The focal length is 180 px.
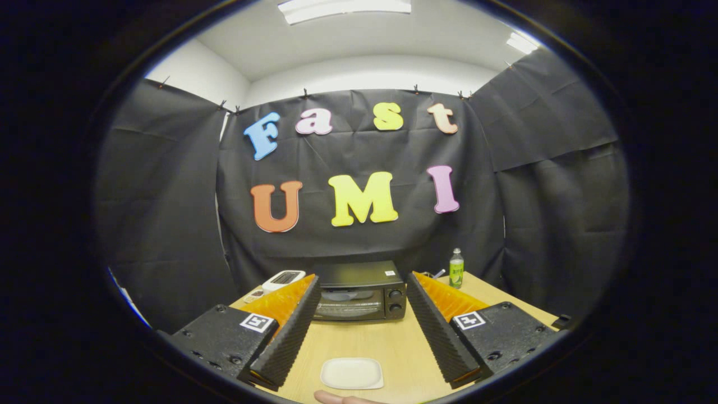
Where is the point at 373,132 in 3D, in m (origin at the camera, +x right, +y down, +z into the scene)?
(0.061, -0.543, 1.040)

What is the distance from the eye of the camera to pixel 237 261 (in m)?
0.87

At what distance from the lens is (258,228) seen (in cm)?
90.2

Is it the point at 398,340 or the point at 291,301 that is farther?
the point at 398,340

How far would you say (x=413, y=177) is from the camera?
0.98 meters

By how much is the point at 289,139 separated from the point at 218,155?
51.6 cm

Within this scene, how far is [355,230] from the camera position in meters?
0.93

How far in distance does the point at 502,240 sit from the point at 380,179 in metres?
0.91

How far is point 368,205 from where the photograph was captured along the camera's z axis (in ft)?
3.13

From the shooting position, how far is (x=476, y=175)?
0.98 metres

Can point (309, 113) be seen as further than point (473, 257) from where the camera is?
Yes

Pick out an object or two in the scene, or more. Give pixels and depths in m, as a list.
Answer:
- table (393, 343): 0.371 m

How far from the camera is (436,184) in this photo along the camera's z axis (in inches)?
37.43

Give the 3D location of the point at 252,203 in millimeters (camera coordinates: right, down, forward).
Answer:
(-649, -41, 933)

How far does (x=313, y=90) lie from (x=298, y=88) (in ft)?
0.53

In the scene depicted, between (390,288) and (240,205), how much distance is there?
93.7 cm

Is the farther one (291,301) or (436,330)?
(291,301)

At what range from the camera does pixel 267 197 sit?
93.2cm
